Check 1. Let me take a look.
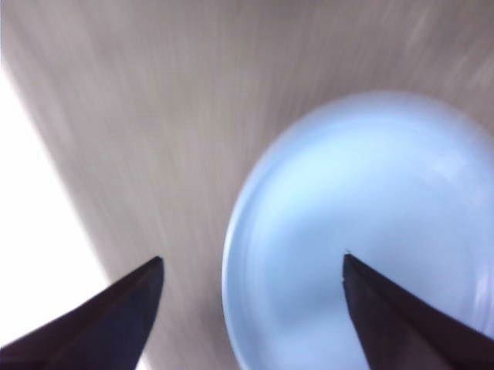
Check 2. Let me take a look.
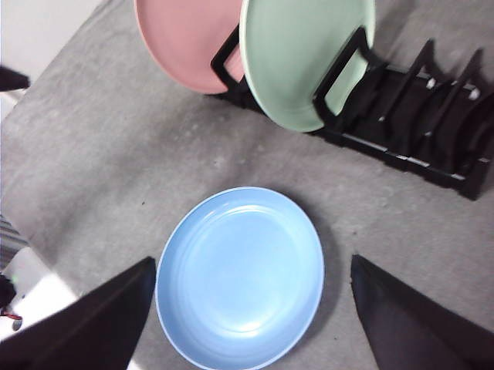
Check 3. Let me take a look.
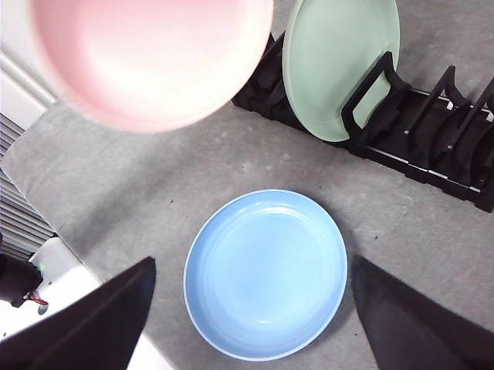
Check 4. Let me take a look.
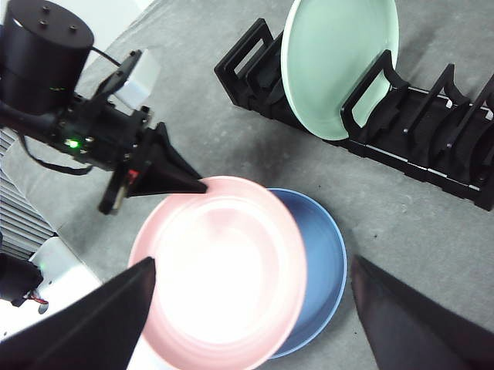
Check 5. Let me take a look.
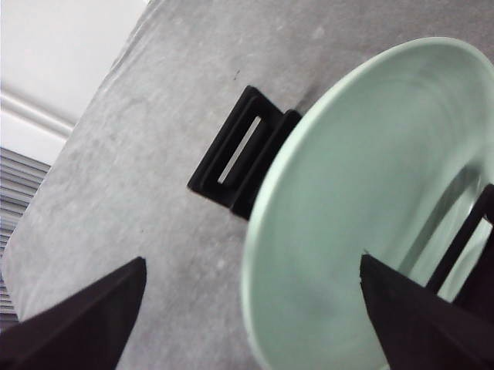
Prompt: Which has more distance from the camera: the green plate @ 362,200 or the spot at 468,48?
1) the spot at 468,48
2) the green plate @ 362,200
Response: 2)

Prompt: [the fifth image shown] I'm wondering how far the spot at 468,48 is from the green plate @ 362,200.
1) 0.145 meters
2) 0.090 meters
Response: 2)

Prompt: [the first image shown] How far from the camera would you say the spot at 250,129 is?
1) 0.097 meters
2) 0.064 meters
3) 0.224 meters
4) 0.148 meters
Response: 3)

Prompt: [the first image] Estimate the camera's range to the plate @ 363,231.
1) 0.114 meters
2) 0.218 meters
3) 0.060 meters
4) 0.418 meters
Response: 2)

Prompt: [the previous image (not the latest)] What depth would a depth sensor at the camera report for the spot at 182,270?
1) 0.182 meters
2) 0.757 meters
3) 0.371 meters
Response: 3)

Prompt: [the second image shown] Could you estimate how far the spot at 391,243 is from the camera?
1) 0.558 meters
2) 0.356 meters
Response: 2)

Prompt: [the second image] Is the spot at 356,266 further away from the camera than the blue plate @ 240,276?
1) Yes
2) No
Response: 2)

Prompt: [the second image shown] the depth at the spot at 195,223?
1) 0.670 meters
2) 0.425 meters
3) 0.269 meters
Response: 2)

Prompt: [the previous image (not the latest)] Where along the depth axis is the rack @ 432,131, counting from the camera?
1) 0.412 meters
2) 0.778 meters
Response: 1)

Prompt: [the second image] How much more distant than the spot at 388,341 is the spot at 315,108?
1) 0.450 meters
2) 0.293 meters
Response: 2)

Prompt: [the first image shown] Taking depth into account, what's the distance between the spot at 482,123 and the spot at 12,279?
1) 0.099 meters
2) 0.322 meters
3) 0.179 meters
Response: 2)

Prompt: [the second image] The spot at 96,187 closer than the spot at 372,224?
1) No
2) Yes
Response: 1)

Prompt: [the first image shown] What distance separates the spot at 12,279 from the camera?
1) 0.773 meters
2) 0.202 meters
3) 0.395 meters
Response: 2)

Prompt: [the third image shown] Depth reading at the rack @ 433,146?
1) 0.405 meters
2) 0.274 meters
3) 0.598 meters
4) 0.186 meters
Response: 1)

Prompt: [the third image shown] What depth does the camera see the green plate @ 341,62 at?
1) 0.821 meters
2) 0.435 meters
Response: 2)

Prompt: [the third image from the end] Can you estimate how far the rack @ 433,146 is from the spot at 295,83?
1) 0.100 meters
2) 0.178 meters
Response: 2)

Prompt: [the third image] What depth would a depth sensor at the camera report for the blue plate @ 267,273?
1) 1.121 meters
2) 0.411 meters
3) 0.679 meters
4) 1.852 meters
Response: 2)

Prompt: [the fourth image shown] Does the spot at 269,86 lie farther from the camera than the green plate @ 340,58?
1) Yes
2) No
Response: 1)

